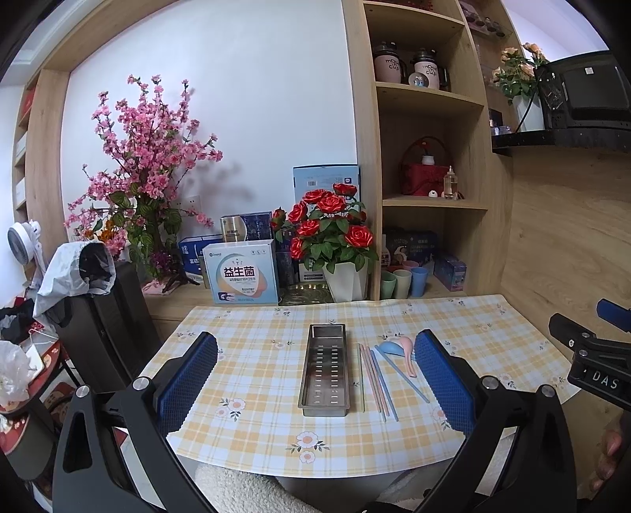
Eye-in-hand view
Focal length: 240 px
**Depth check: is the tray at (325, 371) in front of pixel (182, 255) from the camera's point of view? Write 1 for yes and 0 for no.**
1

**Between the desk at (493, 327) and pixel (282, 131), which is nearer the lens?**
The desk at (493, 327)

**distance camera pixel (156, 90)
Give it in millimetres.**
About 679 millimetres

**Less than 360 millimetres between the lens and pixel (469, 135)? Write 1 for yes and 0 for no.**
0

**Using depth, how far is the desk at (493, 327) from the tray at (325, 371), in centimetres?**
About 54.5 centimetres

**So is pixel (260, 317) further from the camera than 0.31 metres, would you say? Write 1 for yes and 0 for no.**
1

